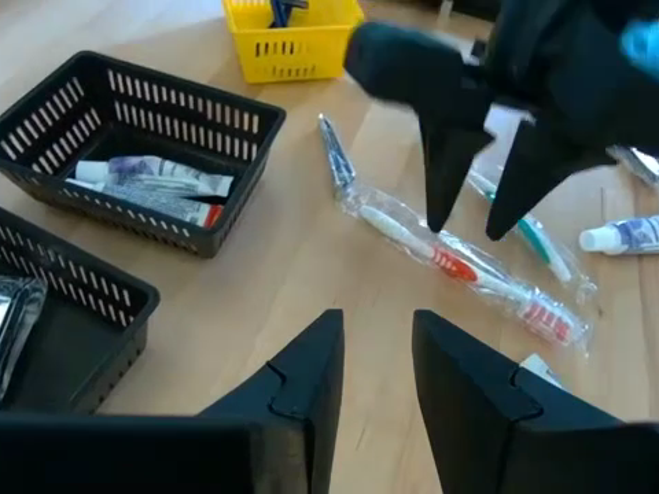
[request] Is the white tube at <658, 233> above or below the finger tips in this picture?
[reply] above
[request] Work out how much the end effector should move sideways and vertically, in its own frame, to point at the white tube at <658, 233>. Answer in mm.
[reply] right 230 millimeters, down 44 millimeters
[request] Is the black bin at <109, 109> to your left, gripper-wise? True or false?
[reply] true
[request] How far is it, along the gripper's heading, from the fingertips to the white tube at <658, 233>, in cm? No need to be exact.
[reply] 22 centimeters
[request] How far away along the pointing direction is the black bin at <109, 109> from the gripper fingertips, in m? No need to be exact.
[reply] 0.25 meters
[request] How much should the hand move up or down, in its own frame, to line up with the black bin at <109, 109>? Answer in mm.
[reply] up 43 millimeters
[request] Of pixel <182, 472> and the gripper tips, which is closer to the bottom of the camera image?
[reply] pixel <182, 472>
